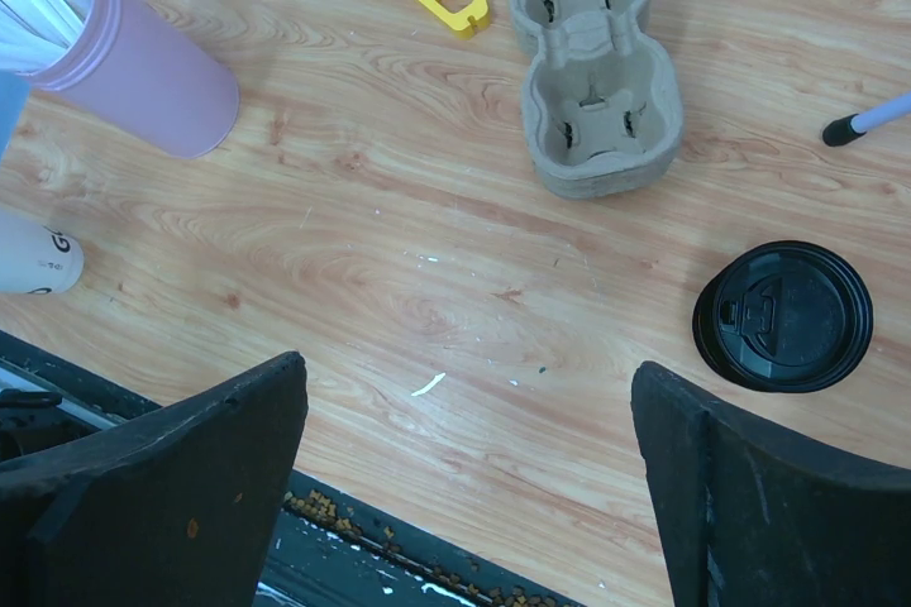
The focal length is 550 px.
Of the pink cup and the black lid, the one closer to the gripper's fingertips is the black lid.
